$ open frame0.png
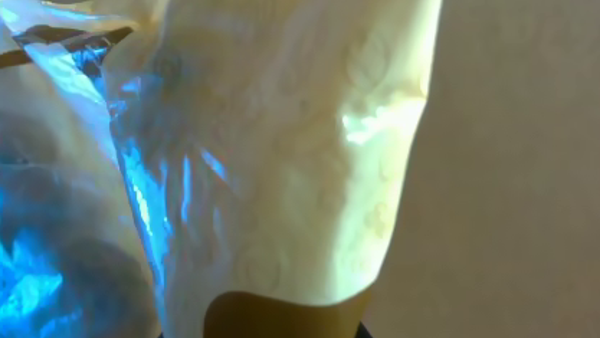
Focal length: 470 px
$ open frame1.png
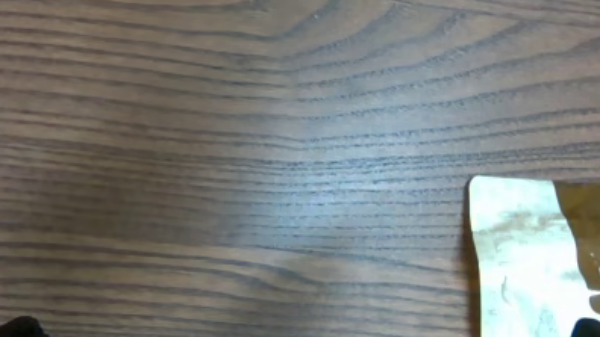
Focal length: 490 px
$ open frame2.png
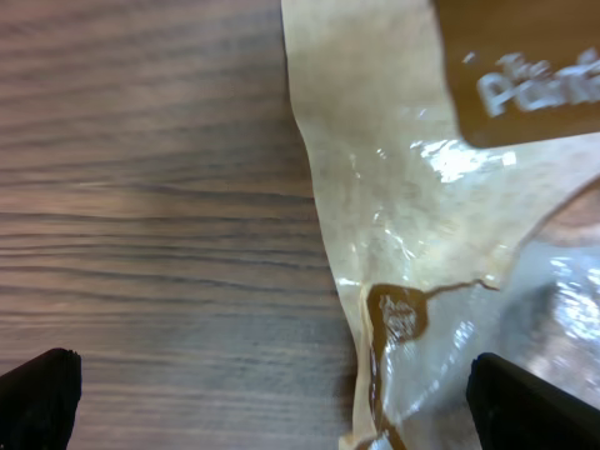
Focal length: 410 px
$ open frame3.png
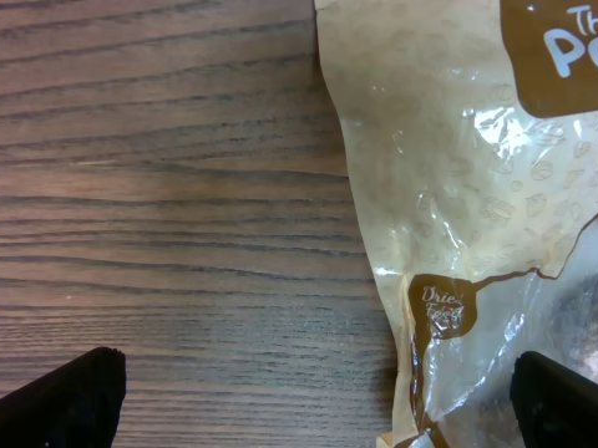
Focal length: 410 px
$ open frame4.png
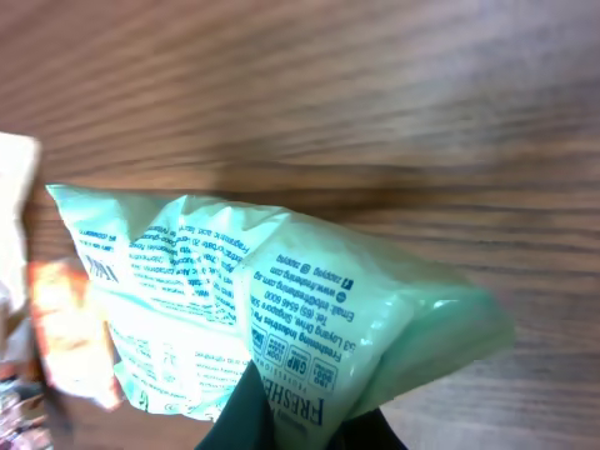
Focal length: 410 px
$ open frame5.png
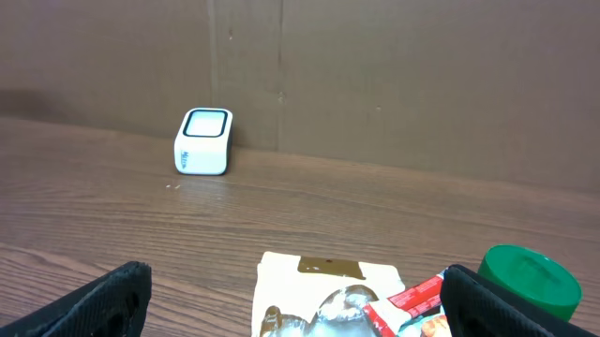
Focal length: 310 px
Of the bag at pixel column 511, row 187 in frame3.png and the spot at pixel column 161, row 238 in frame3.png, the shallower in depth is the bag at pixel column 511, row 187 in frame3.png.
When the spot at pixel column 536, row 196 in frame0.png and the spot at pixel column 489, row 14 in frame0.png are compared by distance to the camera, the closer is the spot at pixel column 489, row 14 in frame0.png.
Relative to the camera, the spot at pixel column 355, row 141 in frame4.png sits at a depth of 15.2 centimetres.
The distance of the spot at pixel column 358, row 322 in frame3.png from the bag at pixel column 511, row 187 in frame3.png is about 7.2 centimetres.
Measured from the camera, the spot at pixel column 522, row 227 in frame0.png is 29.9 centimetres away.
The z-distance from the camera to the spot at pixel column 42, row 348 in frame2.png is 16.0 centimetres.
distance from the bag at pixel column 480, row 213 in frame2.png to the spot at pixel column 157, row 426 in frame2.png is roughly 15.5 centimetres
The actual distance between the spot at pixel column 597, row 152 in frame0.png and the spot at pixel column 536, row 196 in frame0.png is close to 4.0 centimetres.
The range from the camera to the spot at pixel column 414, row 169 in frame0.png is 25.6 centimetres.
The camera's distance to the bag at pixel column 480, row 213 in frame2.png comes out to 12.0 centimetres.
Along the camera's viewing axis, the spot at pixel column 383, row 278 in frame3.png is 12.3 centimetres out.
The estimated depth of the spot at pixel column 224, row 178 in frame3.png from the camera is 12.9 centimetres.
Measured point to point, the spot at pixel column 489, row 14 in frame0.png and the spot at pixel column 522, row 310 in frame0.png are 25.0 centimetres apart.
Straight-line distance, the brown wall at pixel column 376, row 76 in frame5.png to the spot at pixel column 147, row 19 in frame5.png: 46.5 centimetres.
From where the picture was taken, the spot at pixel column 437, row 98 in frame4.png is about 13.7 centimetres away.
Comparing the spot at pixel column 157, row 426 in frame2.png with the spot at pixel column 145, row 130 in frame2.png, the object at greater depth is the spot at pixel column 157, row 426 in frame2.png.
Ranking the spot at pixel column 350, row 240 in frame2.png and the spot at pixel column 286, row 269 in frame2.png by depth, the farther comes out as the spot at pixel column 286, row 269 in frame2.png.
